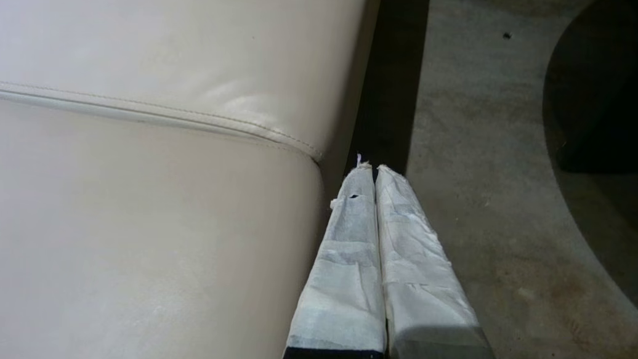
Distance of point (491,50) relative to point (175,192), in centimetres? Just about 85.1 cm.
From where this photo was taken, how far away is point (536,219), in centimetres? Roughly 73.2 cm from the viewpoint.
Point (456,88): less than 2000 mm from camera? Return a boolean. True
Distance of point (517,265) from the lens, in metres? The camera is 0.697 m from point (517,265).
